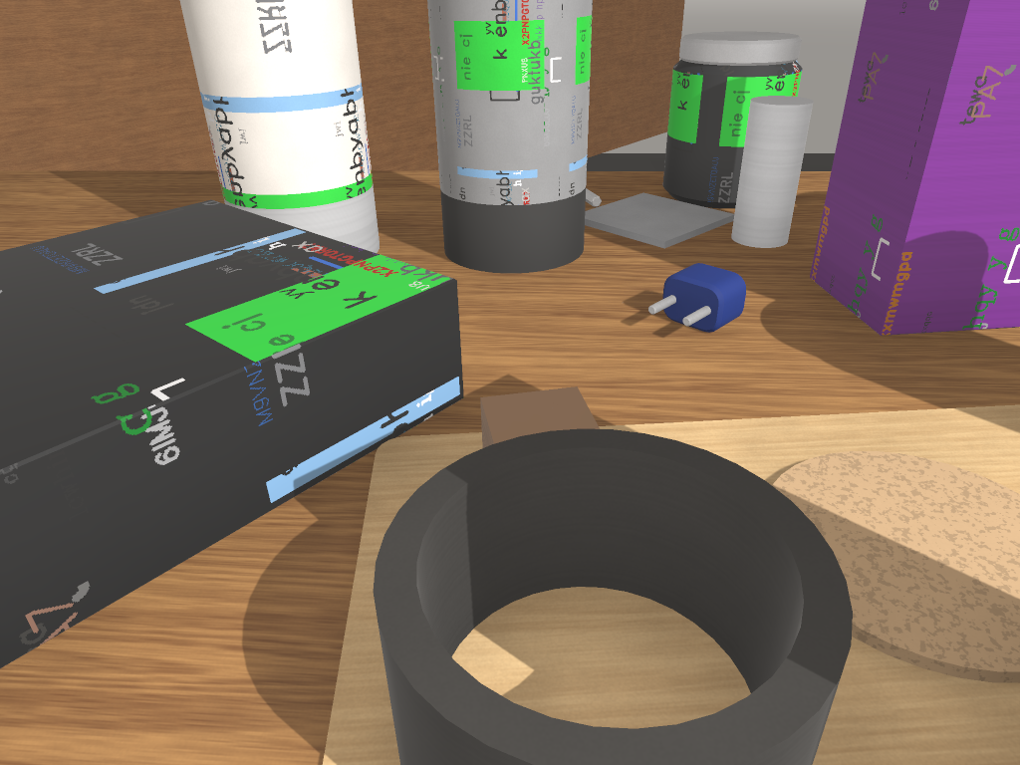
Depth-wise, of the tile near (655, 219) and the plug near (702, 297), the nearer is the plug.
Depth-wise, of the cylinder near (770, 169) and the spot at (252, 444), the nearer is the spot at (252, 444).
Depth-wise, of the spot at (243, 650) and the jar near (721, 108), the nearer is the spot at (243, 650).
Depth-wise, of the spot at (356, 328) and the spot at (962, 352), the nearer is the spot at (356, 328).
